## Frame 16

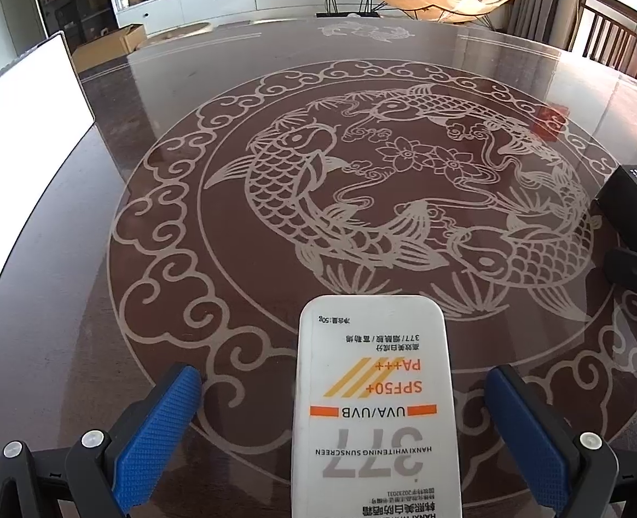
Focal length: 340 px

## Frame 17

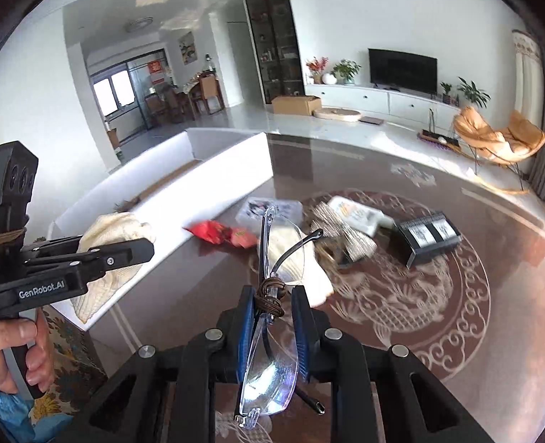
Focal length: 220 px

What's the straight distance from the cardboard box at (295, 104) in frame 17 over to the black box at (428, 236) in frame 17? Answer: about 286.1 cm
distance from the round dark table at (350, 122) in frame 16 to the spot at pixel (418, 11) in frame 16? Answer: about 163.7 cm
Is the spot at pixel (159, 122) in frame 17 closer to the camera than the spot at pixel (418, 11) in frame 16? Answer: no
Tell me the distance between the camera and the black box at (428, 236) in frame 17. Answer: about 23.3 cm
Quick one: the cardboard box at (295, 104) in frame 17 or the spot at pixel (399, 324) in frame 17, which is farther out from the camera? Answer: the cardboard box at (295, 104) in frame 17
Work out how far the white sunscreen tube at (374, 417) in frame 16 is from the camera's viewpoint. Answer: about 8.5 cm
